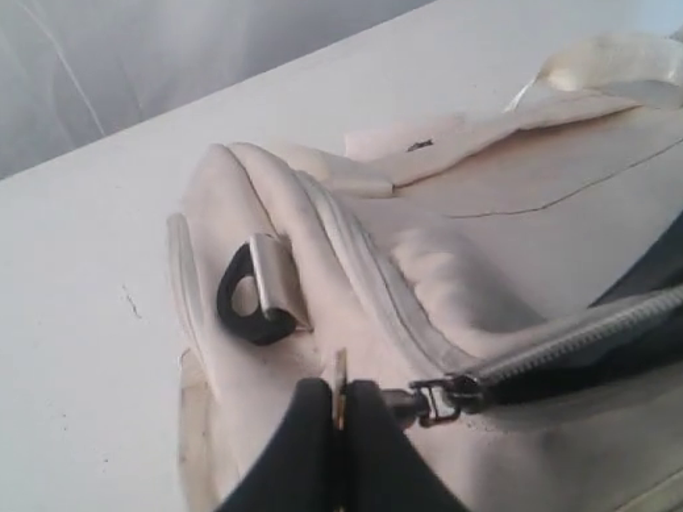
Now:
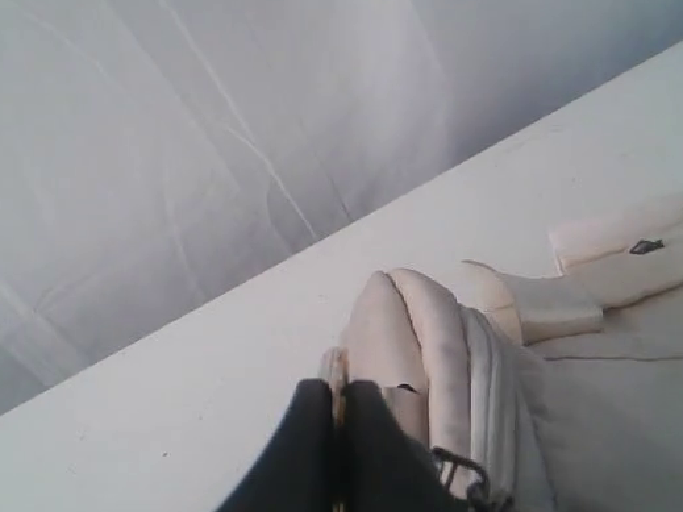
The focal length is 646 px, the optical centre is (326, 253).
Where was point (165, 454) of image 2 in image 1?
out of view
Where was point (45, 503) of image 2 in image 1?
out of view
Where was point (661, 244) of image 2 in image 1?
[431, 142]
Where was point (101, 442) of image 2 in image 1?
out of view
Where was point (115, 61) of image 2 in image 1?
out of view
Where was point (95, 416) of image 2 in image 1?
out of view
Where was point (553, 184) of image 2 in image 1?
[339, 102]
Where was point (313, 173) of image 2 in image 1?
[106, 64]
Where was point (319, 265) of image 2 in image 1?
[111, 159]
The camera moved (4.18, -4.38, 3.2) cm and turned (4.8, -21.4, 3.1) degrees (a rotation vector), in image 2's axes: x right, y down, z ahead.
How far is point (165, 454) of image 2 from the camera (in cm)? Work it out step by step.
In image 1: out of view, so can't triangulate
Estimated depth ≈ 51.2 cm
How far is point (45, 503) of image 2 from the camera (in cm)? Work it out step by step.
In image 1: out of view, so can't triangulate
Estimated depth ≈ 52.2 cm
